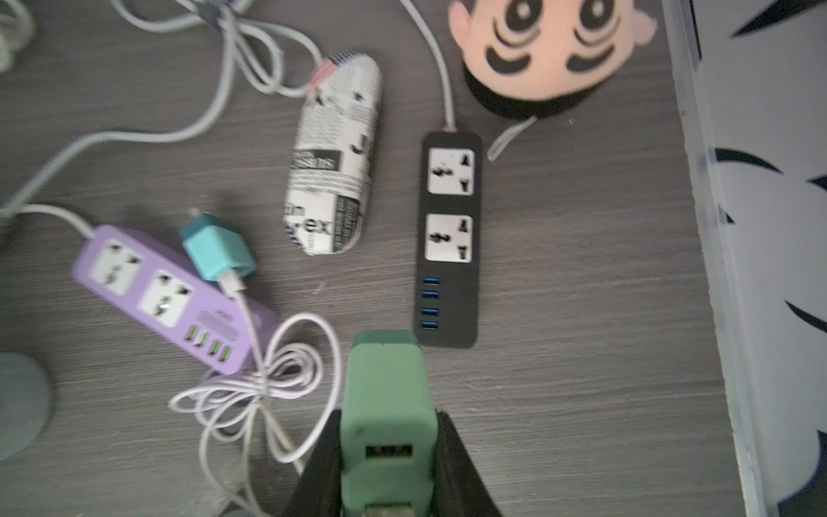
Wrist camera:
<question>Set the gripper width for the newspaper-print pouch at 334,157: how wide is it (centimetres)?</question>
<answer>Around 6.7 cm, I'd say.</answer>
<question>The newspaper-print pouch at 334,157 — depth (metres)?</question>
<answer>0.227 m.</answer>
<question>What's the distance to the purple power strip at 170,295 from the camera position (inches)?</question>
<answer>The depth is 9.1 in.</answer>
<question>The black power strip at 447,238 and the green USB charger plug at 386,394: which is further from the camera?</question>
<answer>Looks like the black power strip.</answer>
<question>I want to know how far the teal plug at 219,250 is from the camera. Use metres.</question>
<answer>0.222 m from the camera.</answer>
